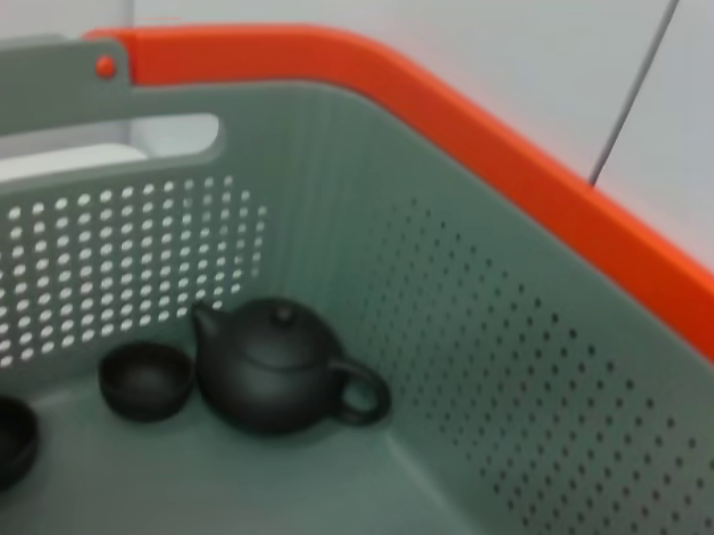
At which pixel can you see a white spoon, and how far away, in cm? I don't see a white spoon.
